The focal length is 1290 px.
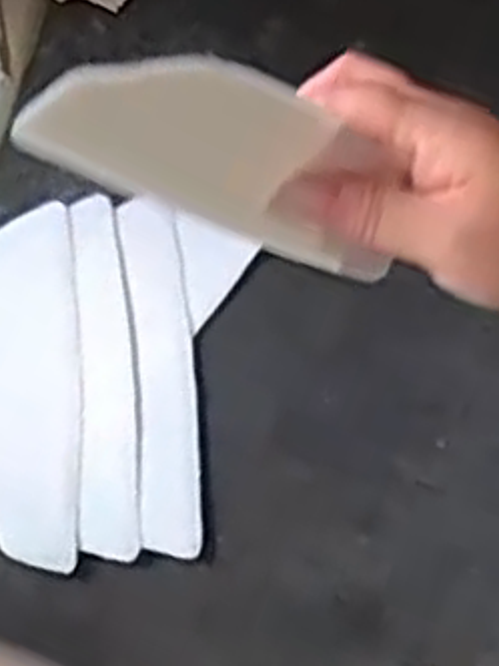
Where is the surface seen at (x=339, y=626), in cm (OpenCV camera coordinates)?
(3.4, 10.8, 50.0)

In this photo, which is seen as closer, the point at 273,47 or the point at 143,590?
the point at 143,590

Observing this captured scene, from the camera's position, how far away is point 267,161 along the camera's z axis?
16.93 inches

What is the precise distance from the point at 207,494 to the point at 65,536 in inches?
2.24

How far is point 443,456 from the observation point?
1.711ft

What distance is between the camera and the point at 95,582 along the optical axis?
508 mm

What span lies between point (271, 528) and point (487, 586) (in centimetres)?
8.4

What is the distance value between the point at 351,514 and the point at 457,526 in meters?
0.041

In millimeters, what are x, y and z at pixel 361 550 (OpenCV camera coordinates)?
(43, 82, 508)

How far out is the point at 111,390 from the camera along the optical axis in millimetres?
534

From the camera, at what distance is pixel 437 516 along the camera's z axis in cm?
51.2

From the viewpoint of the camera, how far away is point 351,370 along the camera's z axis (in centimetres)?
53.7

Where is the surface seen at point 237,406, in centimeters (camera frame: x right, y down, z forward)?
(-0.5, 2.9, 53.2)

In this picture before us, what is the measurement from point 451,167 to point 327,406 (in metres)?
0.141

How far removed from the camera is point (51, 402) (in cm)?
53.5

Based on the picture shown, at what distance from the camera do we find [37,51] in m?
0.598

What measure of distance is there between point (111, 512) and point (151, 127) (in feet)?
0.562

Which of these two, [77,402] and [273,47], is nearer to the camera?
[77,402]

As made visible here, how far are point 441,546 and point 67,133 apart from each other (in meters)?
0.221

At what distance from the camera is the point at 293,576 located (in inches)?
19.92
